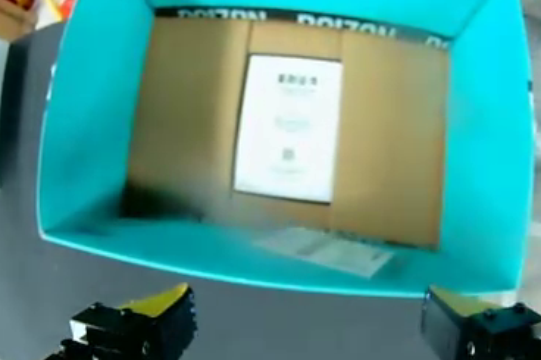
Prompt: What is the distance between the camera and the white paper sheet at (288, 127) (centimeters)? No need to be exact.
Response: Close to 34 cm.

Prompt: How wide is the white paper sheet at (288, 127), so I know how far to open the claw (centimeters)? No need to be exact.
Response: I'd estimate 11 cm.

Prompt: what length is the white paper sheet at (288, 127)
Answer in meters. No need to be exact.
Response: Estimated 0.16 m.

